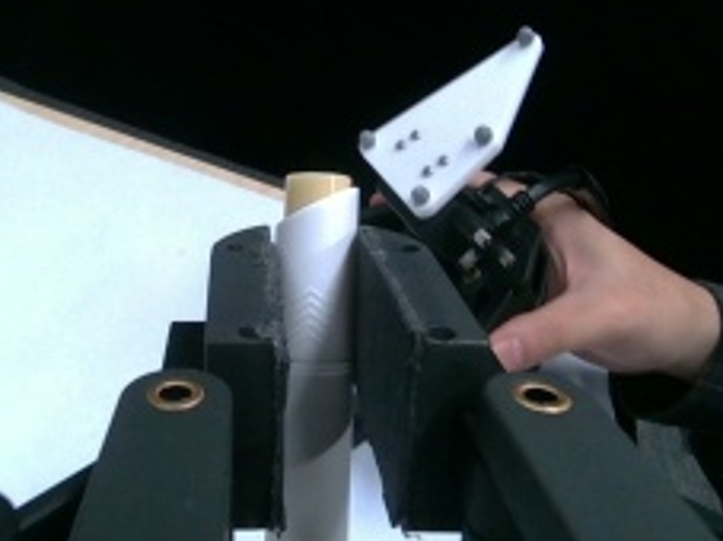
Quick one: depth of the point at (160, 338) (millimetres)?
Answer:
334 millimetres
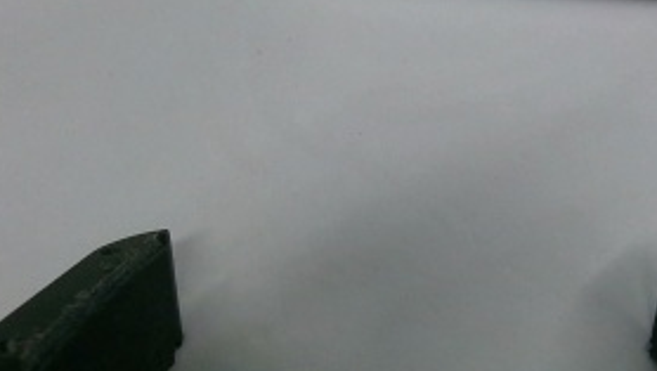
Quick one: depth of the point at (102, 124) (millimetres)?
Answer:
128 millimetres
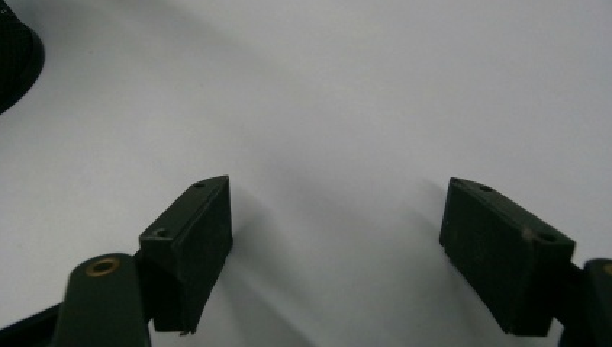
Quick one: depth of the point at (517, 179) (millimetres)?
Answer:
116 millimetres
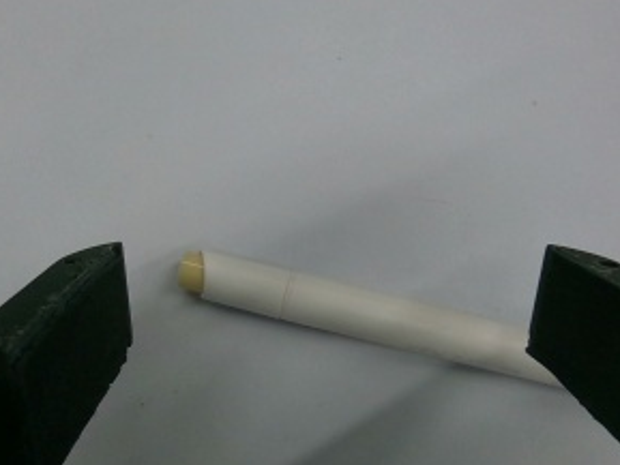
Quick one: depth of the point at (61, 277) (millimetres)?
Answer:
75 millimetres
